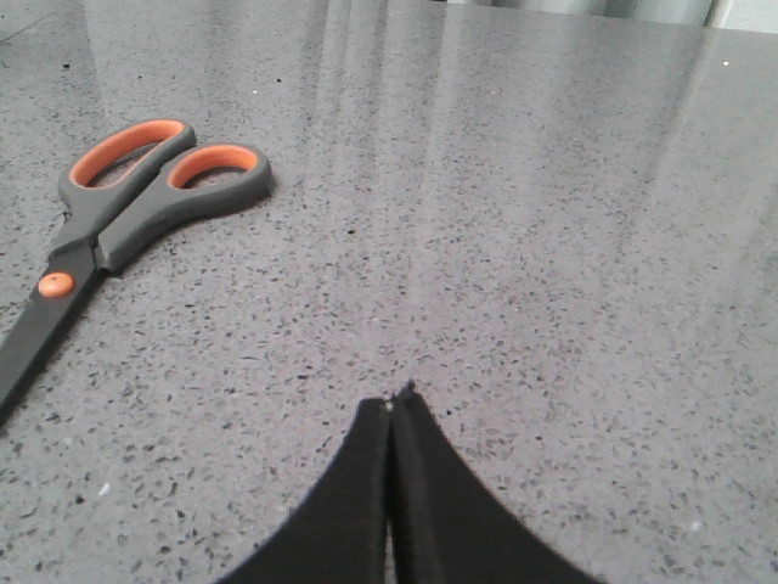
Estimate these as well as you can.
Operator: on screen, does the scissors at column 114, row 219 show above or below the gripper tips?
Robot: In the shot, the scissors at column 114, row 219 is above the gripper tips.
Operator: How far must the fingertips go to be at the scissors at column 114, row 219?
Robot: Looks like 156 mm.
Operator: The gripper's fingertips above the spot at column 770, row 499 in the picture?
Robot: Yes.
